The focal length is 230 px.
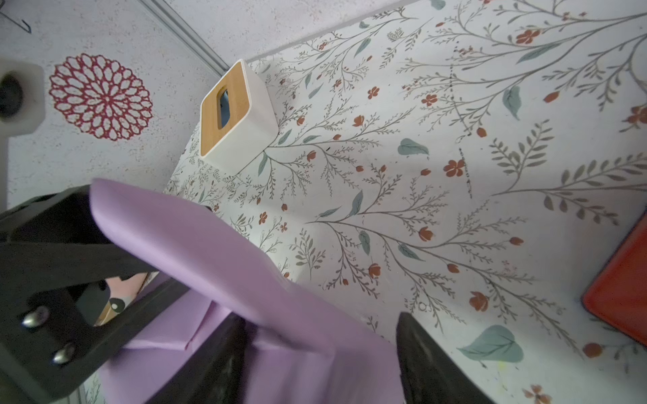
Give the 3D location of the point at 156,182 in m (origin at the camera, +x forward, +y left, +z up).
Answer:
(0.610, 0.444, 0.039)

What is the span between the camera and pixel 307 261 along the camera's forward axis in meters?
0.251

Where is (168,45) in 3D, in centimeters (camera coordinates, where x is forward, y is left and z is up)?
(59.0, 39.8, 37.2)

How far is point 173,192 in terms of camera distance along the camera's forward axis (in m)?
0.526

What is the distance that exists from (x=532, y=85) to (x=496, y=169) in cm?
7.6

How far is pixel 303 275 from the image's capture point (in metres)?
0.246

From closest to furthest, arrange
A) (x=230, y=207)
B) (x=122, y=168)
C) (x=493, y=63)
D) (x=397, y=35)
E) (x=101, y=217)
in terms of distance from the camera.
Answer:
1. (x=101, y=217)
2. (x=493, y=63)
3. (x=397, y=35)
4. (x=230, y=207)
5. (x=122, y=168)

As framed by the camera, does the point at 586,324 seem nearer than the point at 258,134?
Yes

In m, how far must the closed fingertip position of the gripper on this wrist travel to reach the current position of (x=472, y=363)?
0.124

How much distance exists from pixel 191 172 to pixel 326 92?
356 mm

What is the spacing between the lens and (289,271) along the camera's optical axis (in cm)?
25.9

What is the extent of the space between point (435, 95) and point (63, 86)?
27.53 inches

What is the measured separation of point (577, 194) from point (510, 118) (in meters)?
0.074

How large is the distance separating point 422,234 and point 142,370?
19.7 centimetres

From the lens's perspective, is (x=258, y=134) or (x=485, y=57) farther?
(x=258, y=134)

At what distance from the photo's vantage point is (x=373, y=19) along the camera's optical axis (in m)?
0.344

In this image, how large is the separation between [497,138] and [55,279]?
0.278 meters

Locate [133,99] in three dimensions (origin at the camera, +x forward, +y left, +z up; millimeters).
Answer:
(552, 459, 223)

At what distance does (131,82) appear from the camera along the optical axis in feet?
1.793

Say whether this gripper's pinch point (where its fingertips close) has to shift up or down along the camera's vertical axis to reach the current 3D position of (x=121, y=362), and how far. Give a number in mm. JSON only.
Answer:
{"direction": "down", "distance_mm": 20}

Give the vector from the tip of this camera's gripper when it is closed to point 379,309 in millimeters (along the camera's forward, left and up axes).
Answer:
(97, -49, -38)

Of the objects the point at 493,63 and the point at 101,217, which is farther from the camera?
the point at 493,63

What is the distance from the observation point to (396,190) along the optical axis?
22.3 cm

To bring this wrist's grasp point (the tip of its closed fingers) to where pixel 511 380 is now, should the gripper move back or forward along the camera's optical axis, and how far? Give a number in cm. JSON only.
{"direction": "forward", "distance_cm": 4.2}

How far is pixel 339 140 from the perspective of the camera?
29.1cm

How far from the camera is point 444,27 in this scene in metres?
0.264

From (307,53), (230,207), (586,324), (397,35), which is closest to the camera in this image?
(586,324)
